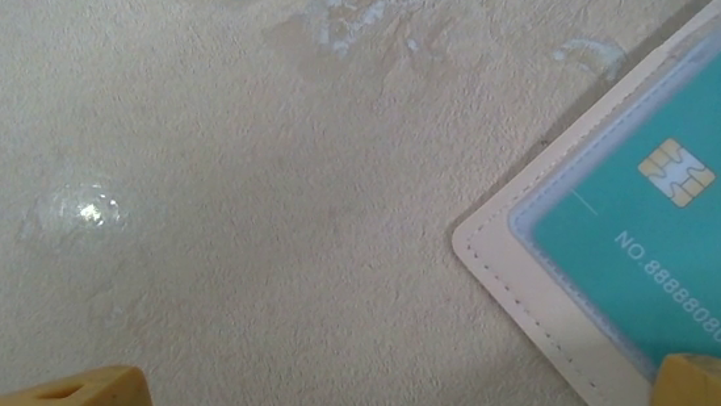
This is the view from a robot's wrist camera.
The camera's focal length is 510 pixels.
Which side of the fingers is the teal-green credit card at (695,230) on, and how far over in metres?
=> right by 0.055 m
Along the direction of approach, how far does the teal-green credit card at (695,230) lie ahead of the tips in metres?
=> 0.014 m
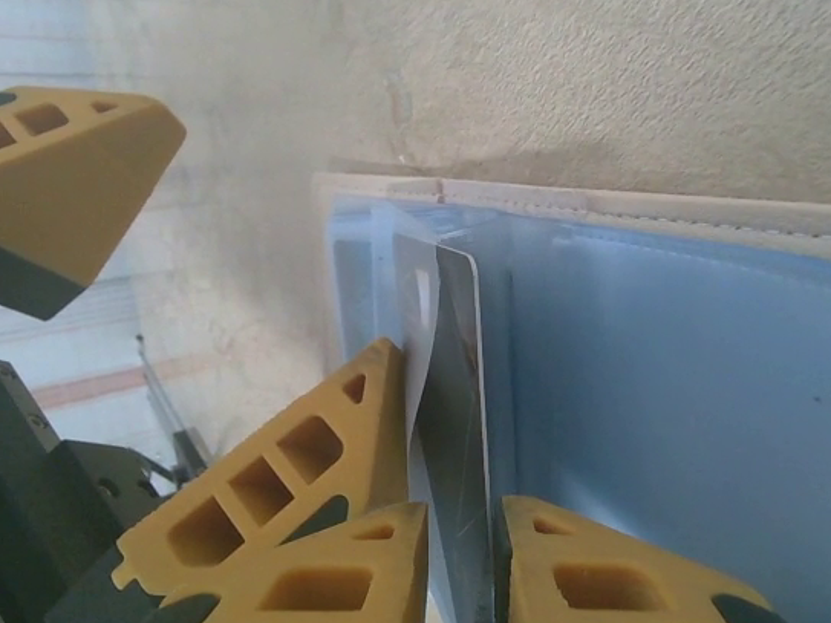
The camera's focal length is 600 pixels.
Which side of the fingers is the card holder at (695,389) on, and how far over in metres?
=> right by 0.031 m
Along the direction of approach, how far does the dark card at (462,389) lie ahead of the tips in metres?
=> 0.025 m
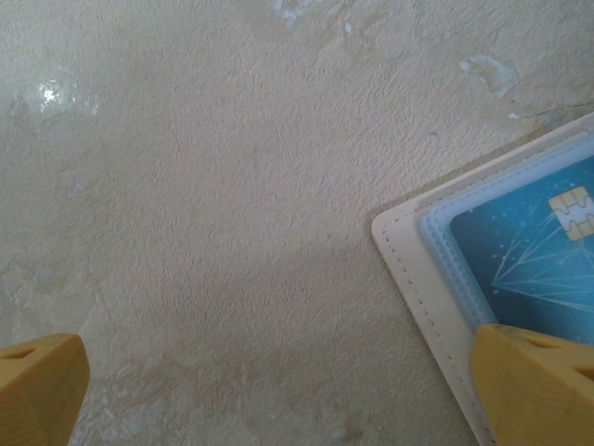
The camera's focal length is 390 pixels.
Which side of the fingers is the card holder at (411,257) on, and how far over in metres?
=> right by 0.036 m
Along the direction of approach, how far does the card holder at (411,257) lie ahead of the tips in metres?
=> 0.017 m
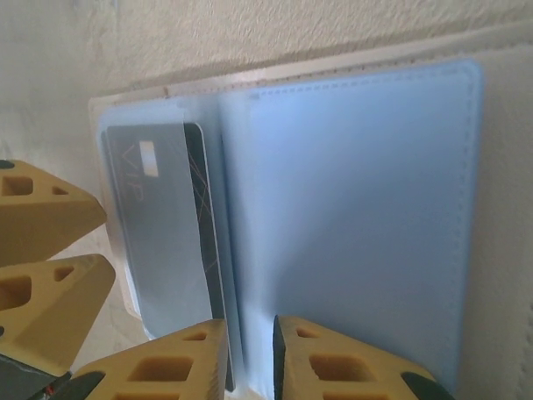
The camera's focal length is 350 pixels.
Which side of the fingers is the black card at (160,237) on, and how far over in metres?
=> left by 0.031 m
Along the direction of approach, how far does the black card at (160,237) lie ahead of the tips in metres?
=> 0.030 m
